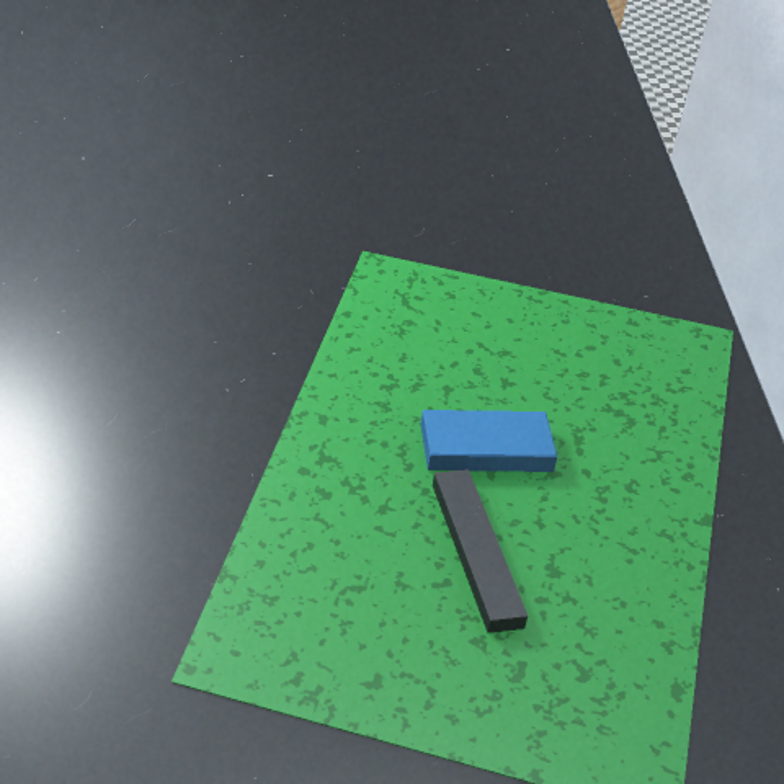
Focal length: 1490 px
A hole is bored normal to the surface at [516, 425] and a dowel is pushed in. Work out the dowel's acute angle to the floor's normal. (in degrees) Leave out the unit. 0
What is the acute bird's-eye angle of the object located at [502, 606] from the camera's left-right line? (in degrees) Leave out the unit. 76
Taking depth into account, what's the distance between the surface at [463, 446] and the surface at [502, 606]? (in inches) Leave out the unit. 4.4
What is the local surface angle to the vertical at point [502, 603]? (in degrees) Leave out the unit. 90
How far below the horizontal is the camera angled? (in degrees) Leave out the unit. 41
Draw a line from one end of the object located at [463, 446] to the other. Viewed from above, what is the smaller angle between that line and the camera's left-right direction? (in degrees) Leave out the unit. 5
